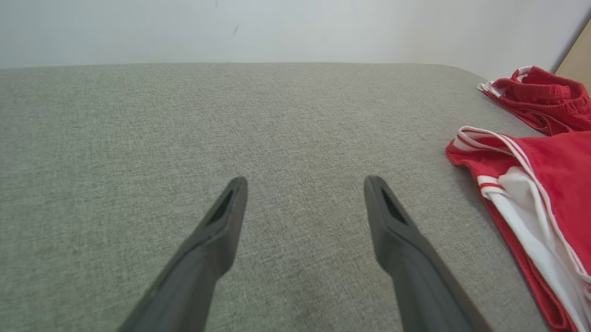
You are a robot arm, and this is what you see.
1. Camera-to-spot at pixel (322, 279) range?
~135mm
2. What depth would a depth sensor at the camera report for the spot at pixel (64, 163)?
~151mm
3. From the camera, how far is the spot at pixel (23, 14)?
~360mm
